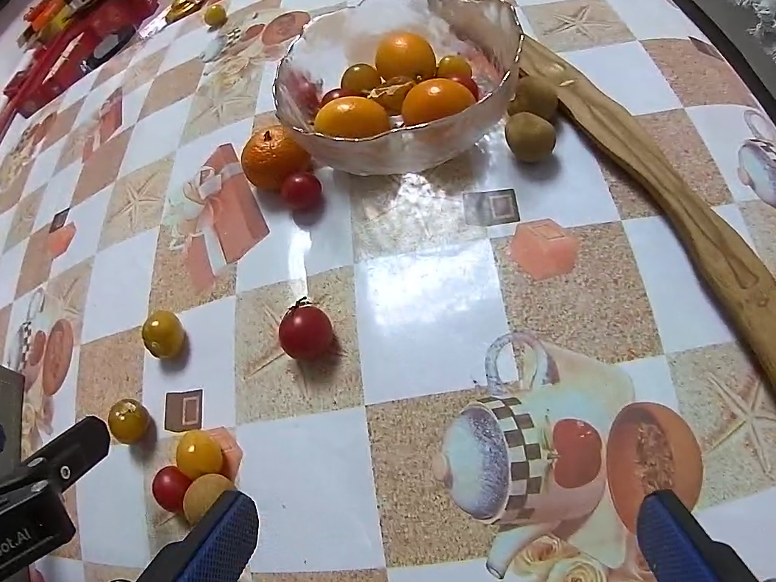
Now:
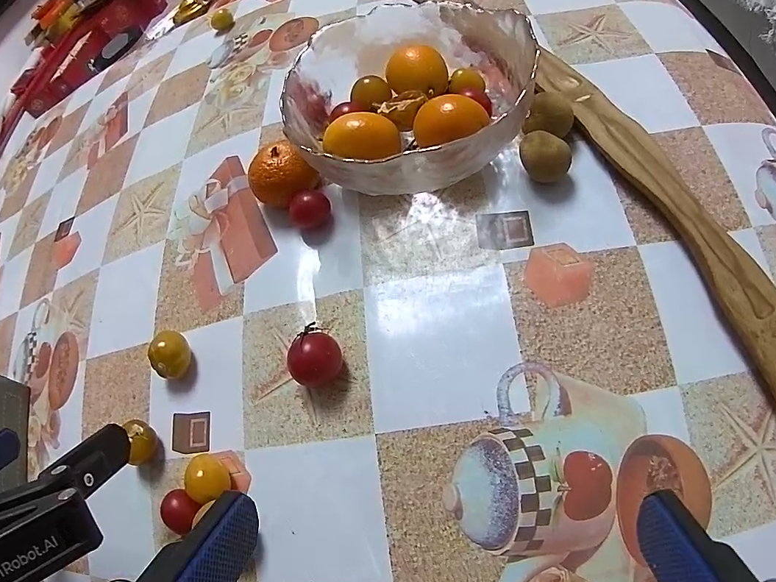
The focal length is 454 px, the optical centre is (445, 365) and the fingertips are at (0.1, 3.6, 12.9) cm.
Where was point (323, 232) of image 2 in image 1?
[314, 212]
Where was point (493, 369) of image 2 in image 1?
[482, 340]
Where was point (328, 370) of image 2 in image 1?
[319, 344]
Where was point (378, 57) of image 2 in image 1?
[368, 47]
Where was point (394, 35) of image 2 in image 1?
[384, 26]
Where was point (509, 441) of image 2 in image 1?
[498, 409]
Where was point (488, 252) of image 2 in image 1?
[475, 229]
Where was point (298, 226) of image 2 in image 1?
[290, 207]
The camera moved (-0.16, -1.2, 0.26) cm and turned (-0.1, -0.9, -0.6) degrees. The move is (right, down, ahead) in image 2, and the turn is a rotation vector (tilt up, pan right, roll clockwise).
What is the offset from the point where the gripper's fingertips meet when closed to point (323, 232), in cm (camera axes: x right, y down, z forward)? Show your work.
Same point in image 1: (314, 212)
Lens distortion: too large to triangulate
Estimated depth ≈ 21.2 cm
Right of the camera ≈ -6.1 cm
Down from the camera ≈ -6.6 cm
From the fingertips = (right, down, depth) - fingertips = (-6.1, -6.6, 21.2) - (0.1, 3.6, 12.9) = (-6.2, -10.2, 8.3) cm
Between the fingers? no
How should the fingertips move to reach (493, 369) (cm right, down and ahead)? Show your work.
Same point in image 1: (482, 340)
Lens distortion: small
With the camera's turn undone = (482, 340) rotated by (0.1, 0.9, 0.6) degrees = (489, 340)
Parallax in y = 340 - 369 = -29 px
Pixels from centre = 340 - 365 = -25 px
Depth = (focal length * move down - pixels from centre * move ahead) / parallax = (454 * (-1.2) - (-25) * 0.26) / (-29) = (-544.8 - (-6.5)) / (-29) = -538.3 / (-29) = 18.6 cm
Right of the camera = (x - centre x) * depth / focal length = (493 - 445) * 18.6 / 454 = 2.0 cm
Down from the camera = (y - centre y) * depth / focal length = (369 - 365) * 18.6 / 454 = 0.2 cm
From the fingertips = (right, down, depth) - fingertips = (2.0, 0.2, 18.6) - (0.1, 3.6, 12.9) = (1.9, -3.4, 5.7) cm
Between the fingers? no
